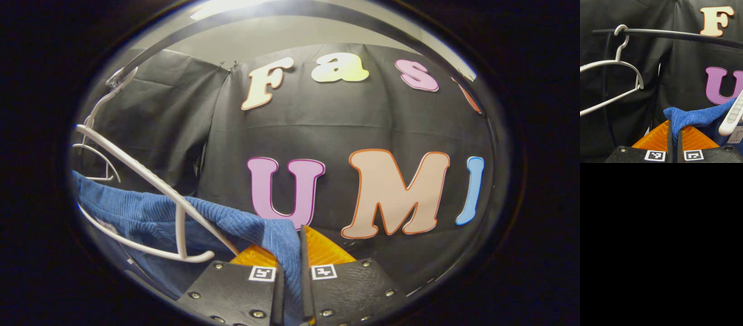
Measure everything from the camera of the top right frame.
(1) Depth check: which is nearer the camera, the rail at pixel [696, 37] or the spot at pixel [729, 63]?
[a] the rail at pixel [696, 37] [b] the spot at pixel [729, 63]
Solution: a
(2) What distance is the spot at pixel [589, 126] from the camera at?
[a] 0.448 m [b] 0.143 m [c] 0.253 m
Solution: a
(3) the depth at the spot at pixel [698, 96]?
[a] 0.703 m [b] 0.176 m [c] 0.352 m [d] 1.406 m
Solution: a
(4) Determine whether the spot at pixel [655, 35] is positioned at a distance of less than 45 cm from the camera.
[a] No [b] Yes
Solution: b
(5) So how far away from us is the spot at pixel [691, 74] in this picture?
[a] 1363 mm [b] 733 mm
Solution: b
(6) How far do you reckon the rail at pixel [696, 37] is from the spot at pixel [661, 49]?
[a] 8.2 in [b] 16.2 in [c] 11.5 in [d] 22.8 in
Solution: d
